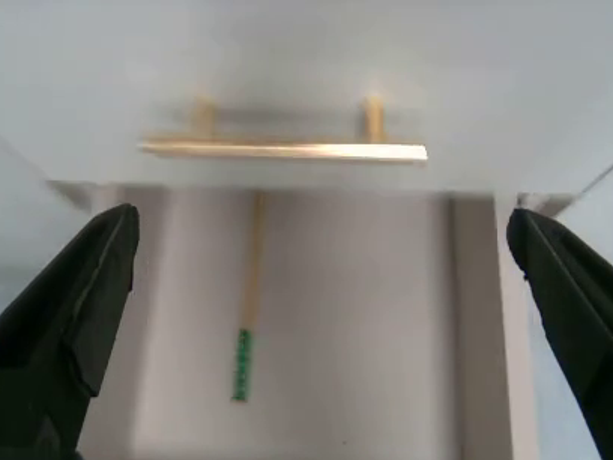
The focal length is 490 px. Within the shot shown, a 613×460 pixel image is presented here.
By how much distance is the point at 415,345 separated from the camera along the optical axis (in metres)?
0.502

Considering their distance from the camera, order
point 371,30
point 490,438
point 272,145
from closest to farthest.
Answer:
point 371,30, point 272,145, point 490,438

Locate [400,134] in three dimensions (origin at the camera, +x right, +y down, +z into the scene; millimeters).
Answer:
(50, -51, 265)

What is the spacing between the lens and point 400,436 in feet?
1.560

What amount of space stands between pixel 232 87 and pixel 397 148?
0.093m

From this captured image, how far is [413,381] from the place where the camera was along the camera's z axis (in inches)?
19.35

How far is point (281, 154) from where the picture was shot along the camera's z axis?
0.270m

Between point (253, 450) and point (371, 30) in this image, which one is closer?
point (371, 30)

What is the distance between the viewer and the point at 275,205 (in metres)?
0.562

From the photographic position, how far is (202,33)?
0.199 metres

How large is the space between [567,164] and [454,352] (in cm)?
26.1

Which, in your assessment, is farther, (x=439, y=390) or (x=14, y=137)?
(x=439, y=390)

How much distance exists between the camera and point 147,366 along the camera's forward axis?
505mm

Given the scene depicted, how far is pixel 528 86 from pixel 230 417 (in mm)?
406

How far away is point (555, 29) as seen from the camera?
0.194 m

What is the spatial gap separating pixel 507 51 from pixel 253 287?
380 millimetres

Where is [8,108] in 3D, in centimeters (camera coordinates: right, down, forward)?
(-15.5, -6.3, 25.2)

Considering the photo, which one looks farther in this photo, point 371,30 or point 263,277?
point 263,277

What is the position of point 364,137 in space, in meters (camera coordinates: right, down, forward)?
(0.032, -0.051, 0.274)

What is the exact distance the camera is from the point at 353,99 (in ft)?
0.780

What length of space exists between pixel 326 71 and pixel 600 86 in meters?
0.123

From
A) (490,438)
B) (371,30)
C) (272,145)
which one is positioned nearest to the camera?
(371,30)

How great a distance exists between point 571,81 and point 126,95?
0.206 m
